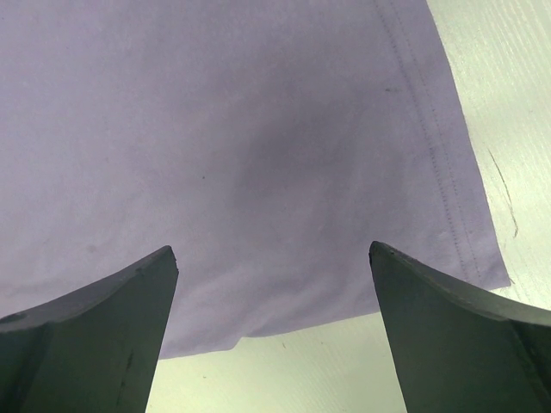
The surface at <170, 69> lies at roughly 19.9cm from the camera.
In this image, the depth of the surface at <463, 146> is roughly 17.1cm.
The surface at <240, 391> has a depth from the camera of 27.2cm.
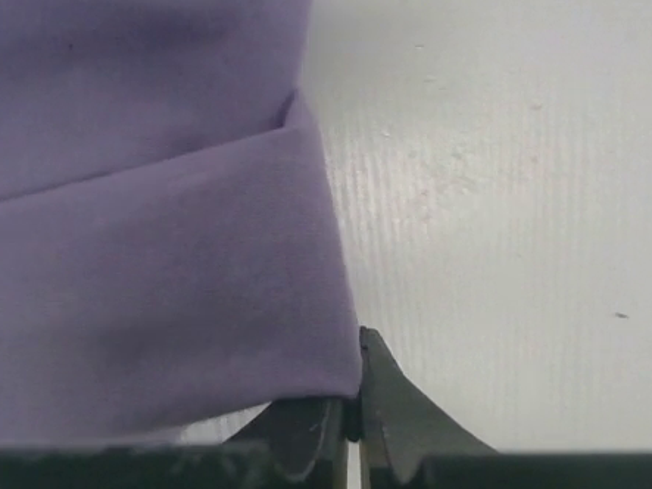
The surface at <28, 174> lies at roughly 16.6cm from the camera.
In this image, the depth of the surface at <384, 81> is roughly 18.0cm.
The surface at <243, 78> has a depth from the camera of 16.8cm.
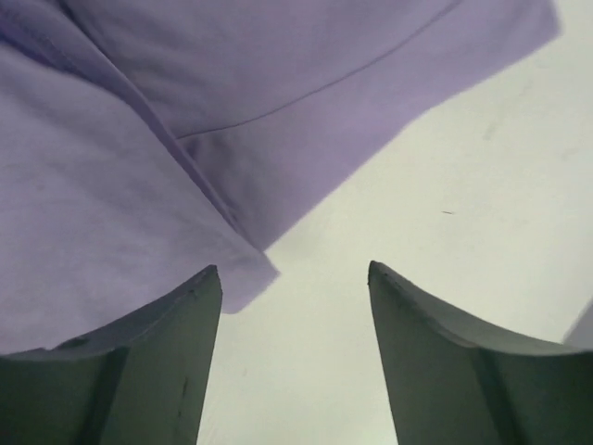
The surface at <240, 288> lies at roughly 24.5cm from the camera.
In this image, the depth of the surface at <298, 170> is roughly 23.5cm.
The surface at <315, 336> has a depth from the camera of 28.3cm.
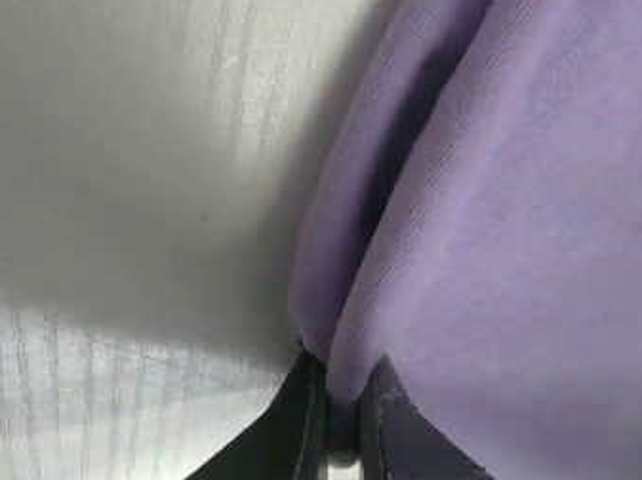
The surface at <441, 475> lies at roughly 8.3cm from the camera.
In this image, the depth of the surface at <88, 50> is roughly 9.6cm.
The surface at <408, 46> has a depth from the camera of 11.3cm.
